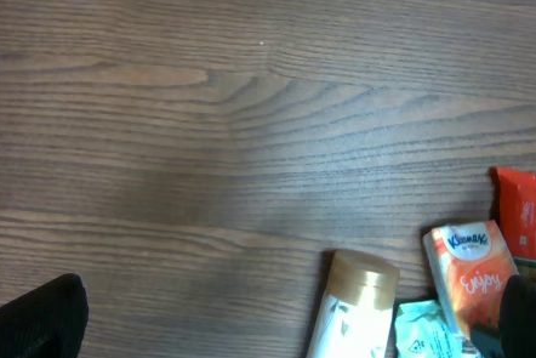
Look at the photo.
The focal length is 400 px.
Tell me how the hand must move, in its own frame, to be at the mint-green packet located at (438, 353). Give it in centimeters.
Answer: Right by 10.9 centimeters; down by 17.6 centimeters; forward by 12.0 centimeters
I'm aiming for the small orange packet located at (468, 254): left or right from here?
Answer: Right
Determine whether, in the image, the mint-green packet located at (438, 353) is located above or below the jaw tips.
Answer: Below
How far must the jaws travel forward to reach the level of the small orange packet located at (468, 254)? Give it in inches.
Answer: Approximately 6.0 inches
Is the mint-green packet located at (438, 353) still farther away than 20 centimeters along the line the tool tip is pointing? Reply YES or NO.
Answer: NO
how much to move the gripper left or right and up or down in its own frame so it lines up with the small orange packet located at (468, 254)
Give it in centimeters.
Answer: Right by 13.0 centimeters; down by 11.2 centimeters
